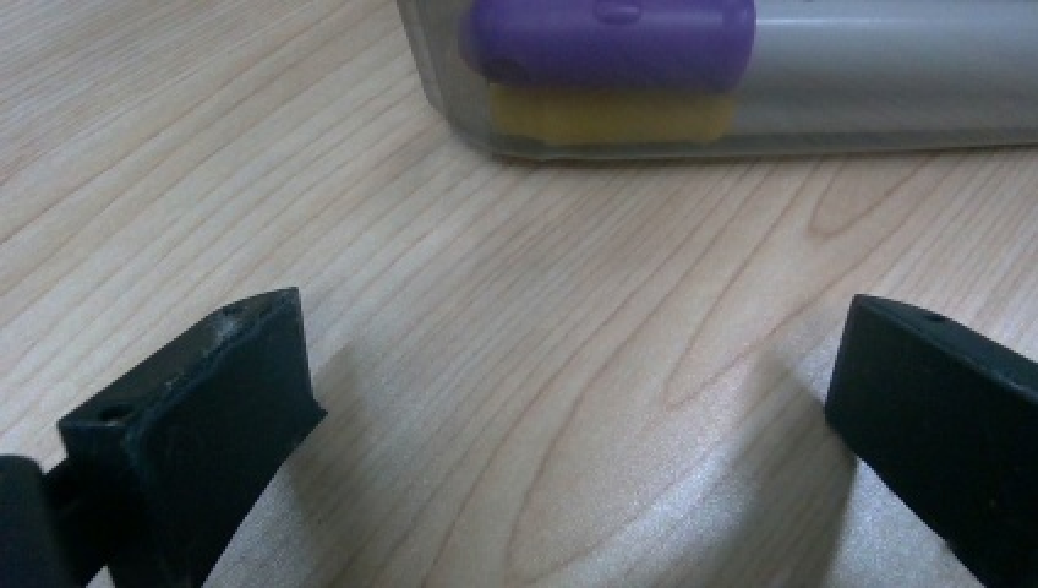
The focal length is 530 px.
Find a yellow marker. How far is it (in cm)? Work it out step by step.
Position in the image: (559, 116)
Edge pixels: (492, 113), (729, 123)
Span in pixels = √((729 − 492)² + (123 − 113)²) = 237 px
Physical span ≈ 4.8 cm
Depth = focal length × physical span / span in pixels = 530 × 4.8 / 237 = 10.7 cm
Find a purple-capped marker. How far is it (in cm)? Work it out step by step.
Position in the image: (542, 42)
Edge pixels: (461, 46), (752, 46)
Span in pixels = 752 − 461 = 291 px
Physical span ≈ 4.9 cm
Depth = focal length × physical span / span in pixels = 530 × 4.9 / 291 = 8.9 cm
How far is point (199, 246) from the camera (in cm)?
11.0
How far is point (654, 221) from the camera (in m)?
0.115
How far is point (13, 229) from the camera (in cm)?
11.1
